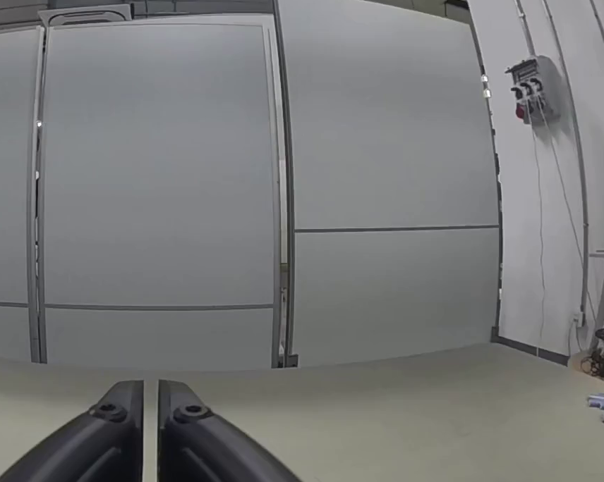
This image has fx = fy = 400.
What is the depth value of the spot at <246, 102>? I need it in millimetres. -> approx. 1607 mm
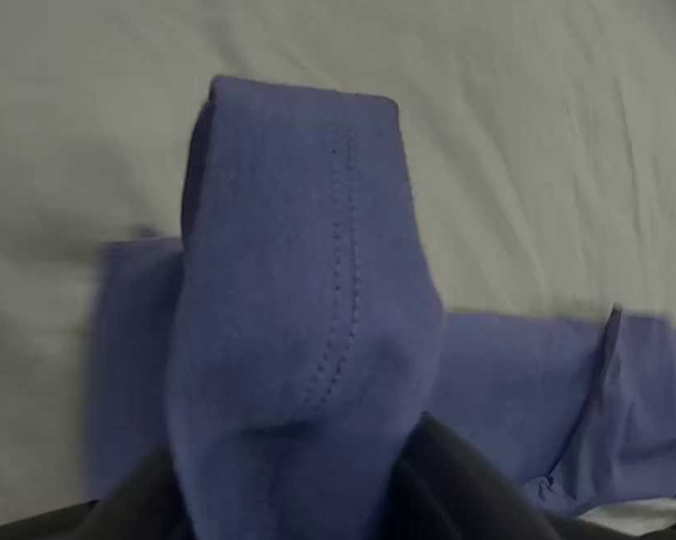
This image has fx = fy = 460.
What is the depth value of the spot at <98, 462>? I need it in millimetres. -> approx. 151 mm
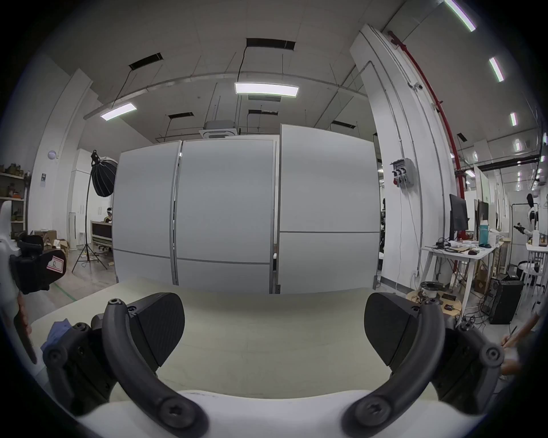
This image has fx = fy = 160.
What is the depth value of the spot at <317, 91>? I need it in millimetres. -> approx. 4518 mm
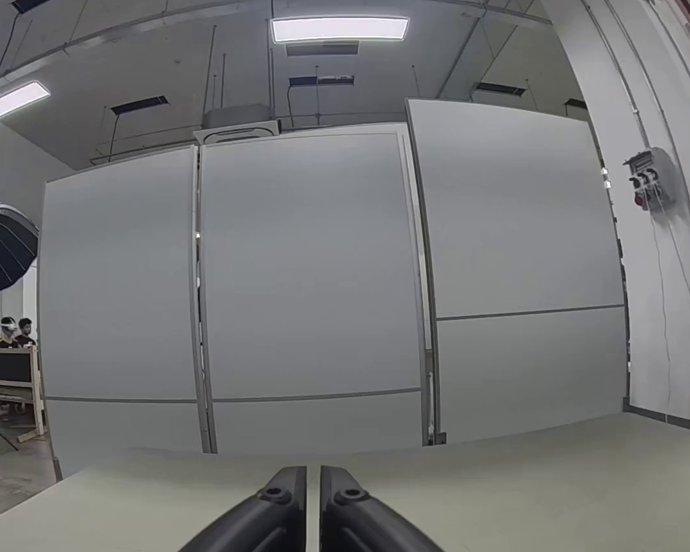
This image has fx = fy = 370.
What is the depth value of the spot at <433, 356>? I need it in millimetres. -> approx. 1581 mm
